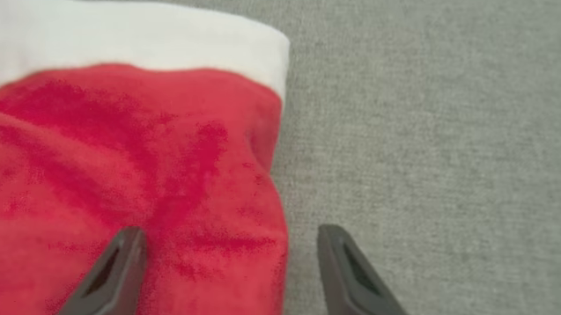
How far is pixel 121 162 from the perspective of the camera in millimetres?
113

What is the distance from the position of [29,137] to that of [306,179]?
79mm

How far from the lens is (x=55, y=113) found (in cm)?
11.6

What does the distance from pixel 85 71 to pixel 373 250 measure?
0.092 metres

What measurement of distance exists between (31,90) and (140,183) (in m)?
0.042

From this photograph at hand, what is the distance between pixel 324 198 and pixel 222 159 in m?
0.035

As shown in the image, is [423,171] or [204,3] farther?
[204,3]

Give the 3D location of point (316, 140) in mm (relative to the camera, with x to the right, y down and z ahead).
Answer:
(11, -5, 143)

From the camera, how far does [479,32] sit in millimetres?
190

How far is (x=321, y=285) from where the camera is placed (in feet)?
0.360

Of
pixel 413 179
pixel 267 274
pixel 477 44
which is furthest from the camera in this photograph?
pixel 477 44

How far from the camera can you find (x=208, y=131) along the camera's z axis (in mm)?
110

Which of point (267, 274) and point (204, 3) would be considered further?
point (204, 3)

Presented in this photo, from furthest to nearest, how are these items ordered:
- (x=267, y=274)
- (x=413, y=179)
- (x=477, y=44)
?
(x=477, y=44) → (x=413, y=179) → (x=267, y=274)

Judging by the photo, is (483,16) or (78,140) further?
(483,16)

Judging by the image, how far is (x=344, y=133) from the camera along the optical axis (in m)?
0.146

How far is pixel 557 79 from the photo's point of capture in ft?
0.566

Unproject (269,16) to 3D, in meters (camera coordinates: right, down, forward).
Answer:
(-0.005, -0.058, 0.189)

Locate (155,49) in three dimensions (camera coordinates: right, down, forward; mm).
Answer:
(-37, -32, 128)

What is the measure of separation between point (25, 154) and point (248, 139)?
6.1 centimetres

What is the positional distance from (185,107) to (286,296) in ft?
0.180

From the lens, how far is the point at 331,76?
0.165m

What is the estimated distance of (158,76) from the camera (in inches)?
4.76
